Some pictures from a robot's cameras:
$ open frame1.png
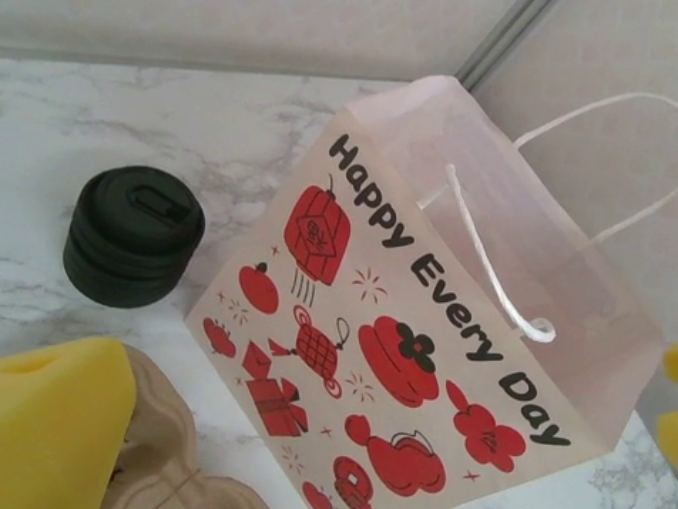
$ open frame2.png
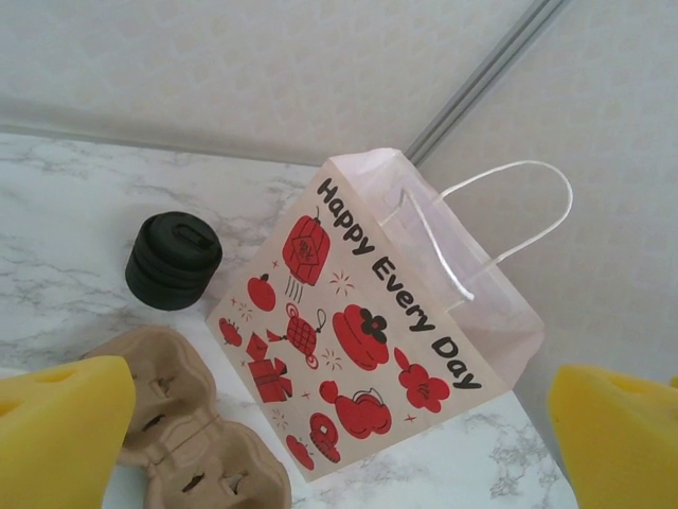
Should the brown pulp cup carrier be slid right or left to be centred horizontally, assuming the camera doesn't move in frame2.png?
right

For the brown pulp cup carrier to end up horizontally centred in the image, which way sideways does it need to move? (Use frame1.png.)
right

